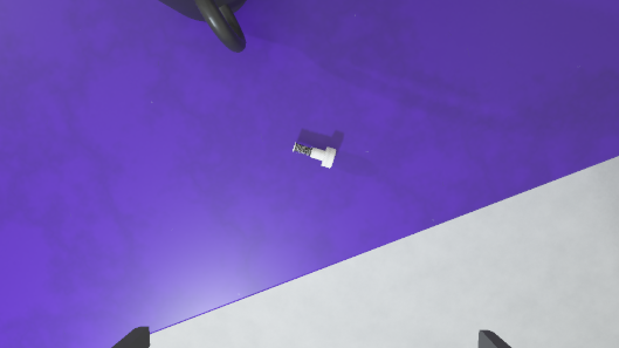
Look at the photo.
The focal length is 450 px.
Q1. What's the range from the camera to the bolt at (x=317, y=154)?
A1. 339 mm.

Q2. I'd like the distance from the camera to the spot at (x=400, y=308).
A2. 1132 mm.

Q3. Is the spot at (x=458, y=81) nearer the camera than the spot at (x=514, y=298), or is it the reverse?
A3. The spot at (x=458, y=81).

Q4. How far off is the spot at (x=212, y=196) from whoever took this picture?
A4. 360 mm.

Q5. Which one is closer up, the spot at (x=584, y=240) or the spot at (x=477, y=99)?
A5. The spot at (x=477, y=99).

